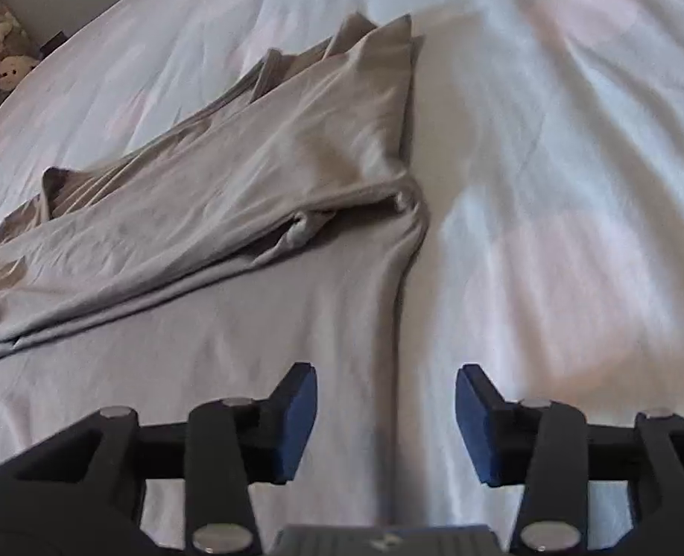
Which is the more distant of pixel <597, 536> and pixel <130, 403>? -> Pixel <130, 403>
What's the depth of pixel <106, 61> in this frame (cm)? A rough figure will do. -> Around 68 cm
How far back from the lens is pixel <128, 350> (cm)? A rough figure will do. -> Around 28 cm
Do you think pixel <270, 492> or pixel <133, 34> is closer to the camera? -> Pixel <270, 492>
